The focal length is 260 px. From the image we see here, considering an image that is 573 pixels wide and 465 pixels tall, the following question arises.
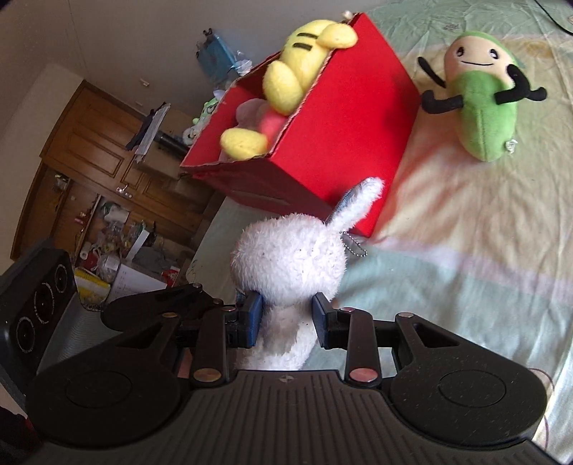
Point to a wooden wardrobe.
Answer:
(90, 143)

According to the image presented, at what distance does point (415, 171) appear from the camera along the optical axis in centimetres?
23.4

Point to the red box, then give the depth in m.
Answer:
(340, 143), 0.185 m

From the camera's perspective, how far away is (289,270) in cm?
12.7

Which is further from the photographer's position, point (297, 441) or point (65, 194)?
point (65, 194)

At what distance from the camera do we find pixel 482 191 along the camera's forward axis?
175mm

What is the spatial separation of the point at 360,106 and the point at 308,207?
0.095 meters

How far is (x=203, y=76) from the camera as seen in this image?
0.975 meters

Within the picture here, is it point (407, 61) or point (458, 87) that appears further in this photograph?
point (407, 61)

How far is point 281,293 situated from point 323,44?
0.599ft

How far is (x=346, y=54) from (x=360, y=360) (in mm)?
207

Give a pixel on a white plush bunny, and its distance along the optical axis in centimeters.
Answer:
(287, 258), 13.0 centimeters

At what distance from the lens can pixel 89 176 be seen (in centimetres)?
203.3

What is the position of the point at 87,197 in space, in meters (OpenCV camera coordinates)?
(-2.029, -0.347, 2.130)

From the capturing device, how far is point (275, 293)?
12.4 centimetres

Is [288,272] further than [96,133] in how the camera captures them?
No

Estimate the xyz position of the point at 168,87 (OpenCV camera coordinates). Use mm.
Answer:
(-719, -867, 1321)

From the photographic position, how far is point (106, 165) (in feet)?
6.948

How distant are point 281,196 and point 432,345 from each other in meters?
0.178

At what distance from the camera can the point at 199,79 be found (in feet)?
3.719
